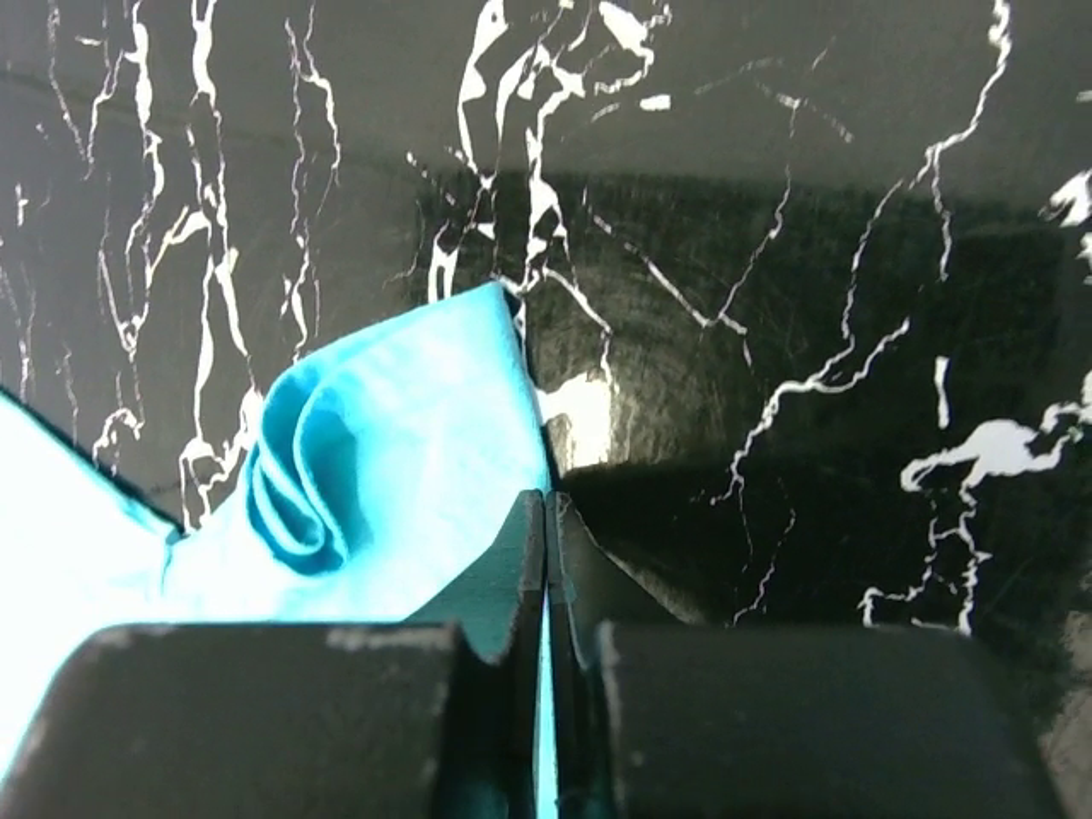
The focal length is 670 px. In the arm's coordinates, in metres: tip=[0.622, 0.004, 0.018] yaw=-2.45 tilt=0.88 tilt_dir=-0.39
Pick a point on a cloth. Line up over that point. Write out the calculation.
Cloth: pixel (388, 464)
Going straight down, the gripper lands at: (555, 499)
Error right in the image ≈ -0.049 m
Error up in the image ≈ 0.004 m
Image right, in the arm's axes = (cos(yaw), sin(yaw)) = (cos(-2.45), sin(-2.45)) = (-0.770, -0.638)
Image up, in the arm's axes = (-sin(yaw), cos(yaw)) = (0.638, -0.770)
Move = error right * image right + error up * image up = -0.049 * (-0.770, -0.638) + 0.004 * (0.638, -0.770) = (0.040, 0.028) m
Target = tip + move = (0.622, 0.004) + (0.040, 0.028) = (0.662, 0.032) m
Length of the move = sqrt(0.040^2 + 0.028^2) = 0.049 m
Lined up already (within 0.02 m)? 0.049 >= 0.02, so no
